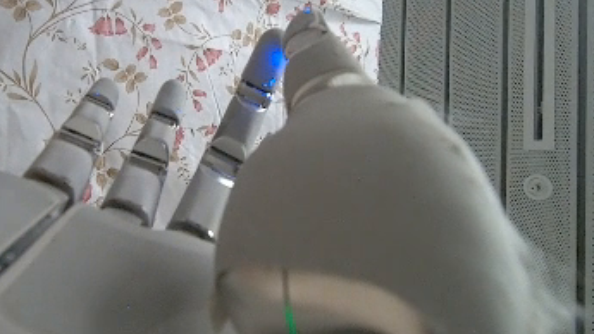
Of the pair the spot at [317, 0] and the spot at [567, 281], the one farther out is the spot at [567, 281].
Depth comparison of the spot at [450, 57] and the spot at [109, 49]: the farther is the spot at [450, 57].
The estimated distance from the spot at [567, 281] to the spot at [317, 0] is 1.06 meters.
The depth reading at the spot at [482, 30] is 1.44 meters.
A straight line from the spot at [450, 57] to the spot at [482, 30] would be 0.13 meters long.
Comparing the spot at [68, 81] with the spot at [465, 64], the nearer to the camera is the spot at [68, 81].
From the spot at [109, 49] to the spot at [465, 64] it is 1.29 meters.
